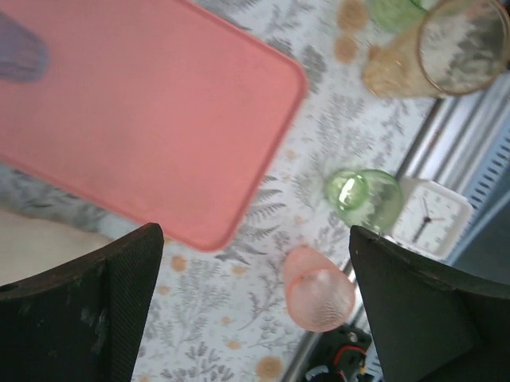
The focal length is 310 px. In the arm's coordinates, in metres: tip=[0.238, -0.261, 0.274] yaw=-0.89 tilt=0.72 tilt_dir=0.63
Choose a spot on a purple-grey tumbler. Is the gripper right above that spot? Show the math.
Purple-grey tumbler: at (17, 56)
Where the gripper would land: (247, 176)
Gap right in the image ≈ -0.239 m
Gap up in the image ≈ 0.133 m
Image right, in the arm's axes = (cos(yaw), sin(yaw)) = (cos(-0.89), sin(-0.89)) = (0.629, -0.777)
Image up, in the arm's axes = (-sin(yaw), cos(yaw)) = (0.777, 0.629)
Move = gap right · image right + gap up · image up = -0.239 · (0.629, -0.777) + 0.133 · (0.777, 0.629) = (-0.047, 0.269) m
Goal = tip + move = (0.238, -0.261) + (-0.047, 0.269) = (0.191, 0.008) m
Distance to move = √((-0.047)² + 0.269²) = 0.273 m
Lined up (within 0.02 m)? 0.273 ≥ 0.02, so no
